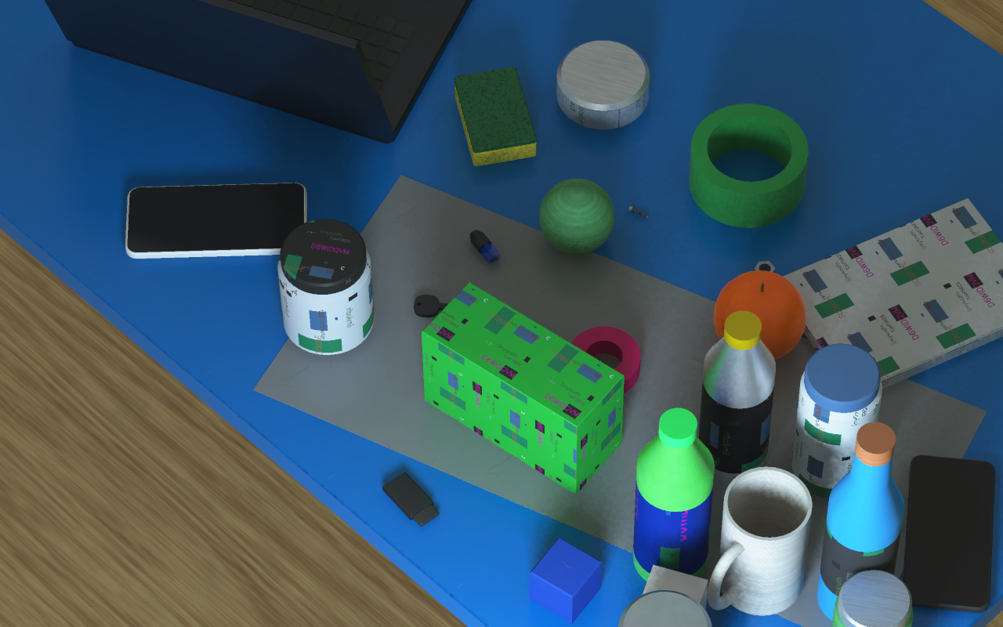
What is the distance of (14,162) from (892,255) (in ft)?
2.616

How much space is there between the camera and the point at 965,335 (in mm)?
2908

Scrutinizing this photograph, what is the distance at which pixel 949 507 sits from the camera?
2.809 metres

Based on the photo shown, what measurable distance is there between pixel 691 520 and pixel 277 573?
1.277 m

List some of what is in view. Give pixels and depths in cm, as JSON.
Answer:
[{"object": "key", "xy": [428, 306], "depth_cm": 294.5}, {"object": "mug", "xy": [762, 542], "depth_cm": 266.9}]

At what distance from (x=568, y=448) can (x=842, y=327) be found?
0.958ft

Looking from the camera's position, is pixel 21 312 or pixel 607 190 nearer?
pixel 607 190

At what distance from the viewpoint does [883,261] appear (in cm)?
295.7

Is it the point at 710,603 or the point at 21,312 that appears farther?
the point at 21,312

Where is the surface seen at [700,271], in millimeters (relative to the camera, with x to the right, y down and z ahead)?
(176, -37, 2970)

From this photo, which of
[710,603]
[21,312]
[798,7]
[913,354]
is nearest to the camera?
[710,603]

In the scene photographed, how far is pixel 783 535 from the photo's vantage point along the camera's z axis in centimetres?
266.9

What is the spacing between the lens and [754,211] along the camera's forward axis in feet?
9.776

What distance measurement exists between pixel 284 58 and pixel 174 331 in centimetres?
25.9

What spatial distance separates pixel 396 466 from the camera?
284.9cm

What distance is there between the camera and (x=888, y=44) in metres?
3.127

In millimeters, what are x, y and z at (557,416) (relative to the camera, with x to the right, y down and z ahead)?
(46, 85, 2757)

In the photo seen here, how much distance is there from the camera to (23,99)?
10.155 feet
